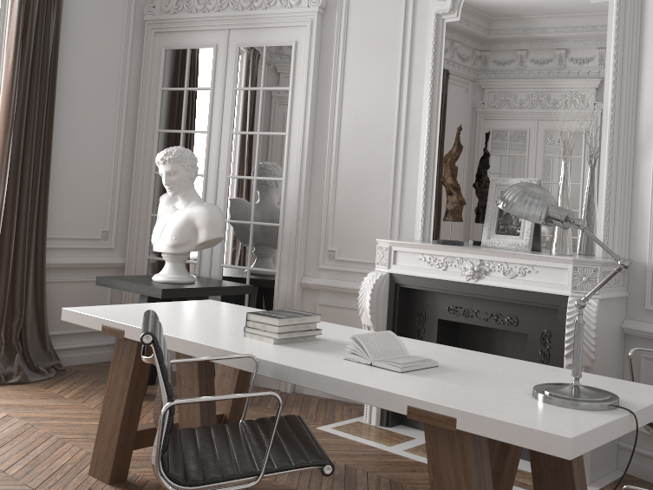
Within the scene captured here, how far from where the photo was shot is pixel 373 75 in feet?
17.4

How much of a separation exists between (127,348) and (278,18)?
2.97m

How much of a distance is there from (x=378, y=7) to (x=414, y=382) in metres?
3.43

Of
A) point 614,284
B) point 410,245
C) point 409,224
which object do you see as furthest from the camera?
point 409,224

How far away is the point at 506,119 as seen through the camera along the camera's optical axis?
15.3 ft

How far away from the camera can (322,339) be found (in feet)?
11.0

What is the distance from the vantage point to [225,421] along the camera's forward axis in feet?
13.4

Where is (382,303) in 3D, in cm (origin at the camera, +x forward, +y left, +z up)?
(476, -34, -36)

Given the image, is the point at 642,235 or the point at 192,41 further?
the point at 192,41

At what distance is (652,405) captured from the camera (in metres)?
2.48

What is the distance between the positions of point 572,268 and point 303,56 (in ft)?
8.50

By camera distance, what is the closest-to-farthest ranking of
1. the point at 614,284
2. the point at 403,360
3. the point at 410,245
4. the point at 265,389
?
the point at 403,360 < the point at 614,284 < the point at 410,245 < the point at 265,389

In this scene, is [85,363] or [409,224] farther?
[85,363]

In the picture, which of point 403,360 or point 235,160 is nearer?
point 403,360

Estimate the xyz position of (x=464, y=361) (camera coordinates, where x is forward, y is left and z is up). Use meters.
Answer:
(3.03, -0.54, -0.45)

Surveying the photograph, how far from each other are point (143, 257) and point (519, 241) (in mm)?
3057

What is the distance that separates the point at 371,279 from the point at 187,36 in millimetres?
2579

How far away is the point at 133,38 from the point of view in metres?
6.17

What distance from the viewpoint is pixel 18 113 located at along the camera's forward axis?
5.42 m

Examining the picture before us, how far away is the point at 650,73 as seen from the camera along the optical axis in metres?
4.07

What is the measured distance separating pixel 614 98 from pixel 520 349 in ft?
5.14

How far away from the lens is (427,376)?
2.70 m

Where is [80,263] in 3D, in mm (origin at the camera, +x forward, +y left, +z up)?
(5965, 1861, -130)
